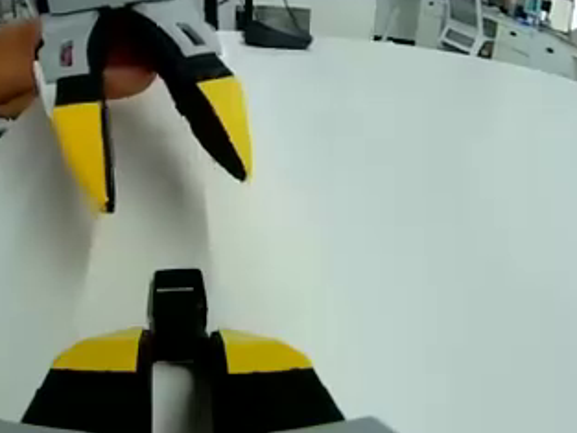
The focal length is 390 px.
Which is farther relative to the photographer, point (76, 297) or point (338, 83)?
point (338, 83)

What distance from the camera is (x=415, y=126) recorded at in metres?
0.33

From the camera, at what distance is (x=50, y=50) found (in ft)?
0.47

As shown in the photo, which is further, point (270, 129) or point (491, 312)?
point (270, 129)

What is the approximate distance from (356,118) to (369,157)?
0.228ft

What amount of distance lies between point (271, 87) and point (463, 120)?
20.2 centimetres

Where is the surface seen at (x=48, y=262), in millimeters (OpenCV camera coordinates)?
(-101, 23, 143)

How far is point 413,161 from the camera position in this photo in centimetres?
27.4

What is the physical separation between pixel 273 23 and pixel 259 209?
437mm

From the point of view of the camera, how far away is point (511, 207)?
241mm

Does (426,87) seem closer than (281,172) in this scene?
No

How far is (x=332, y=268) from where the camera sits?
0.18 meters

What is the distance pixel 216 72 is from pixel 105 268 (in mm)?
99

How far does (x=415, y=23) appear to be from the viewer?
382.7cm

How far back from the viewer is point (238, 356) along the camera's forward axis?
0.321ft

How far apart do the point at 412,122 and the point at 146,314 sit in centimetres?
28.6

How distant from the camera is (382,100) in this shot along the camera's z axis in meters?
0.37

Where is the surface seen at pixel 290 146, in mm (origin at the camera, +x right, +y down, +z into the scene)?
(2, -48, 264)

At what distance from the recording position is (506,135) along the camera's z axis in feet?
1.15

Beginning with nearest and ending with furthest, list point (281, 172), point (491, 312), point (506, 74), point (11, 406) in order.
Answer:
point (11, 406) < point (491, 312) < point (281, 172) < point (506, 74)

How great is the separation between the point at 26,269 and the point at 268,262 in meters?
0.11

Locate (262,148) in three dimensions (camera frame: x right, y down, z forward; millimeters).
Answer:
(-17, -45, 255)

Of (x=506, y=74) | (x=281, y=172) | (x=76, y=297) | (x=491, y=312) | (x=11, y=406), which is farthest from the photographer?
(x=506, y=74)
